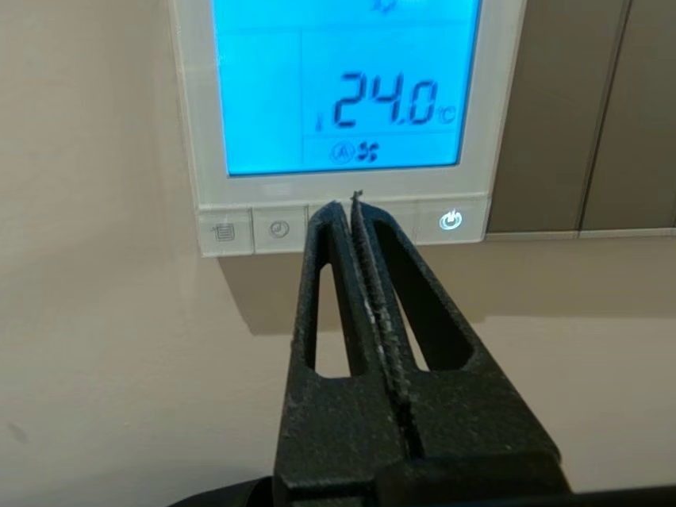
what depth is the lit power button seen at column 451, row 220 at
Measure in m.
0.155 metres

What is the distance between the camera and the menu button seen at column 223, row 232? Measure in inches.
5.7 inches

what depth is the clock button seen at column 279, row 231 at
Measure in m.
0.149 metres

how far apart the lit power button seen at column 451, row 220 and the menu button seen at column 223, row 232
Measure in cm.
6.7 centimetres

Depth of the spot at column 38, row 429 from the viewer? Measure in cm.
19.7 centimetres

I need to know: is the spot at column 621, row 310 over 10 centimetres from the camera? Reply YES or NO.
YES

